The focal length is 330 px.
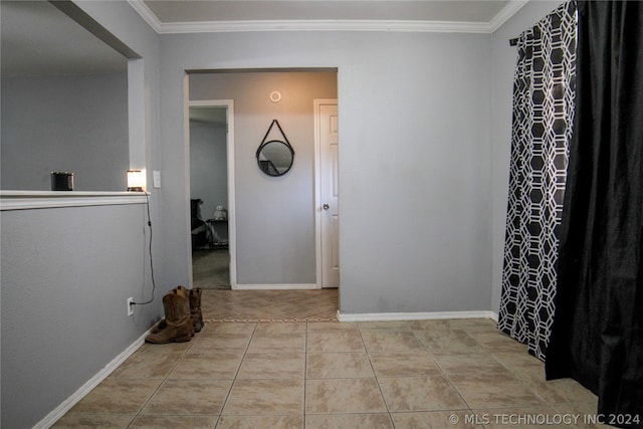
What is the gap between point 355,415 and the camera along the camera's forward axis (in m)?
1.57

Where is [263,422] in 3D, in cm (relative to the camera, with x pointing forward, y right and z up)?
(153, -27, -97)

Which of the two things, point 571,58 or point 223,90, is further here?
point 223,90

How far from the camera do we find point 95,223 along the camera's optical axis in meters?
1.88

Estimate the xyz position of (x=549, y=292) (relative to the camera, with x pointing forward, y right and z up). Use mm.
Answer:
(2000, 1384, -477)

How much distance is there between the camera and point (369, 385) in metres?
1.82

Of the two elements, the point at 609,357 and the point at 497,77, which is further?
the point at 497,77

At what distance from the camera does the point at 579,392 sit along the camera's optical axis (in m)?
1.73

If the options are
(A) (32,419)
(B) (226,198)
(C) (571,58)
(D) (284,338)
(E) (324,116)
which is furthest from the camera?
(B) (226,198)

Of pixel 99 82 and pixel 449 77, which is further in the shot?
pixel 99 82

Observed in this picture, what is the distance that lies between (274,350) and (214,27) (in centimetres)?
252

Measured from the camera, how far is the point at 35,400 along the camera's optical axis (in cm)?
143

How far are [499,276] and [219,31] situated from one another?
9.89ft

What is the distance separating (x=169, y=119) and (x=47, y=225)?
1.42 m

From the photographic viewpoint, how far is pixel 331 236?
375 centimetres

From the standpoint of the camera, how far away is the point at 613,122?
1534 mm

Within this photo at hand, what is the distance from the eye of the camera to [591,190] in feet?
5.53

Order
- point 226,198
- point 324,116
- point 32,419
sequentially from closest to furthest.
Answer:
point 32,419 → point 324,116 → point 226,198

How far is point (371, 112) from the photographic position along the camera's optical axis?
8.86ft

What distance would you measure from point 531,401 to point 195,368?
187 centimetres

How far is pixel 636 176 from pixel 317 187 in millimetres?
2668

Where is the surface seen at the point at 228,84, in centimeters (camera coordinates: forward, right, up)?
(368, -104, 145)

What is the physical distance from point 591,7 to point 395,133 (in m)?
1.35
